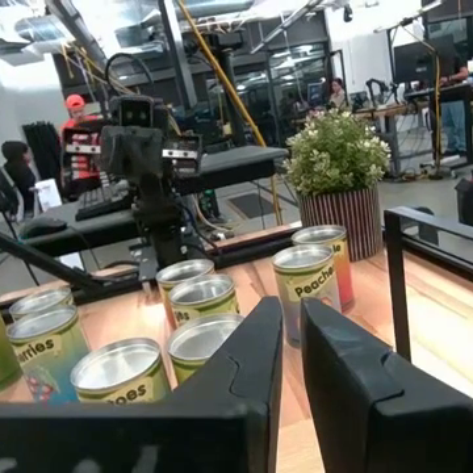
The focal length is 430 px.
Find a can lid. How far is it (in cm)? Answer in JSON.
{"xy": [200, 335], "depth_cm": 34.1}
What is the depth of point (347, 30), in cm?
497.1
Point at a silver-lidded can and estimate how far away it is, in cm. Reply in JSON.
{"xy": [118, 376], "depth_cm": 30.7}
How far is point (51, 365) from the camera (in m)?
0.397
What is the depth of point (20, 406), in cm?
3.5
